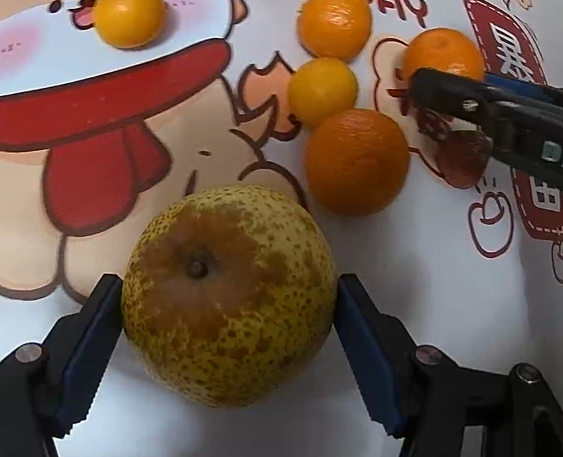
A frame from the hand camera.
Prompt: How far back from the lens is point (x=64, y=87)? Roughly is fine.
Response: About 14 cm

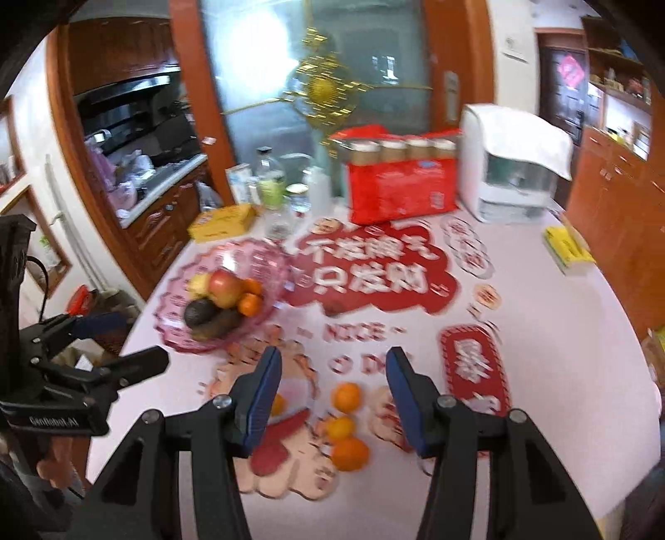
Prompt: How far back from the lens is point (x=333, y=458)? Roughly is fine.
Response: About 23 cm

